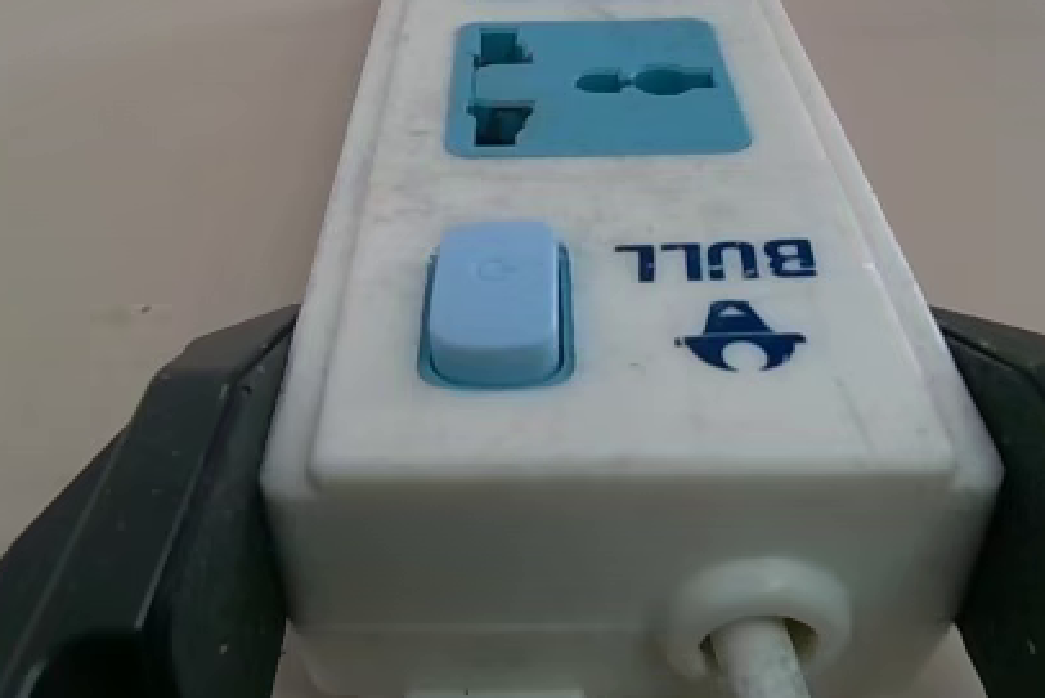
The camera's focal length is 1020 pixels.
The span of the blue switch @ 498,289 from edge to edge is 0.011 meters.
The real-world distance between the blue switch @ 498,289 and the power strip @ 624,397 is approximately 0.014 meters.
From the lens, the blue switch @ 498,289 is about 0.083 meters away.
